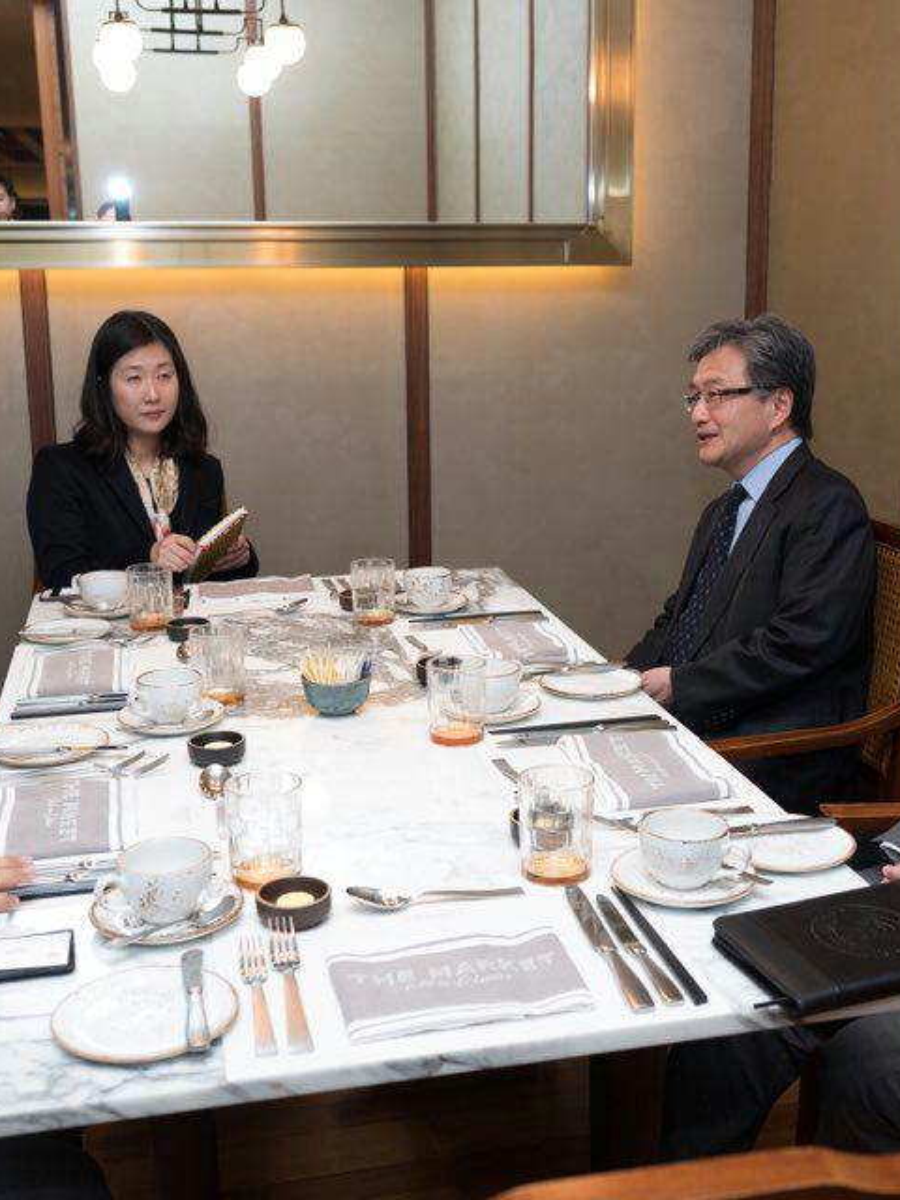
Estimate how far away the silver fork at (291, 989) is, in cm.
117.8
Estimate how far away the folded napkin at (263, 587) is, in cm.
298.4
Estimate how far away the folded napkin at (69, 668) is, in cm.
225.0
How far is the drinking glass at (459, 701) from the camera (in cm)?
188.4
